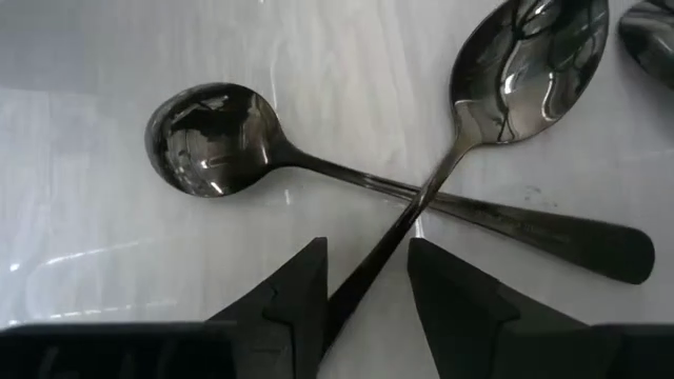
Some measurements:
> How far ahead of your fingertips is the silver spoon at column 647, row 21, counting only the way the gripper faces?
Around 2.2 centimetres to go.
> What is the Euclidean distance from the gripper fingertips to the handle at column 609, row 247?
About 7.0 centimetres.
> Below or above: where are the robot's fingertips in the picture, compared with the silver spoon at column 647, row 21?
In the picture, the robot's fingertips are below the silver spoon at column 647, row 21.
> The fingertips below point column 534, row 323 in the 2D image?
No.
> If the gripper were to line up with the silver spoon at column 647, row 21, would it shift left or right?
Right, no doubt.
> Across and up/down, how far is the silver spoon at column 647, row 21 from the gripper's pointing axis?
Shift 8.6 centimetres right and 6.9 centimetres up.
